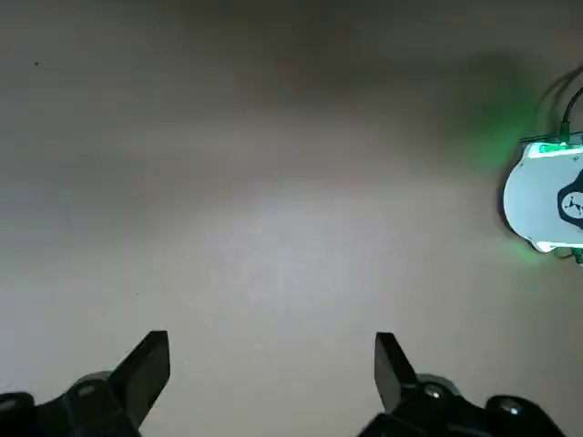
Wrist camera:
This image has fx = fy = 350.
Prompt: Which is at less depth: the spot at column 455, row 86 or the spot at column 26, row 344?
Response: spot at column 26, row 344

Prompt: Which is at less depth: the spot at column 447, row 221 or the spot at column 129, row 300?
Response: spot at column 129, row 300

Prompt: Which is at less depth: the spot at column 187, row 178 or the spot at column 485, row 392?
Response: spot at column 187, row 178

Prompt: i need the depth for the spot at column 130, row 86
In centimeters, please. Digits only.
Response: 44.0

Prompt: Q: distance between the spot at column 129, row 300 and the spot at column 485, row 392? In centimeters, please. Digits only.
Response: 60.1

